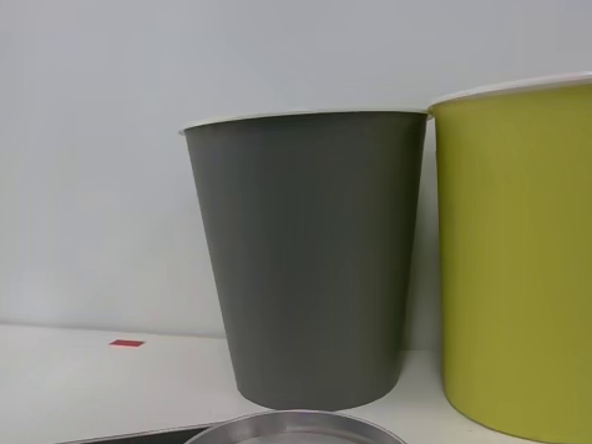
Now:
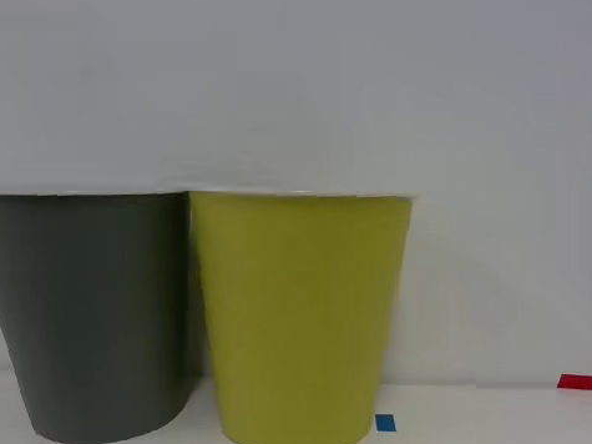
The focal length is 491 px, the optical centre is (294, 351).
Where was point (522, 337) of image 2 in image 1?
out of view
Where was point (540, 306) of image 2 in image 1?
out of view
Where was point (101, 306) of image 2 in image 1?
[331, 250]
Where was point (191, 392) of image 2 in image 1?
[402, 365]
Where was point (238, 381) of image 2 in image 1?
[491, 343]
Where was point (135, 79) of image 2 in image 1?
[357, 3]
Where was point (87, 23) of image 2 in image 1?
out of view
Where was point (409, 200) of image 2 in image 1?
out of view
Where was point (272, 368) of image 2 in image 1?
[546, 325]
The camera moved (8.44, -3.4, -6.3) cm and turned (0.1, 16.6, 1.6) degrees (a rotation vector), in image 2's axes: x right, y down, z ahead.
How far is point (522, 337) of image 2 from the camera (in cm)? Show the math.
Match in image 1: out of view, so can't triangulate
Depth ≈ 57.5 cm
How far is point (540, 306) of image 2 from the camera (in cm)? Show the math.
Match in image 1: out of view, so can't triangulate
Depth ≈ 55.9 cm
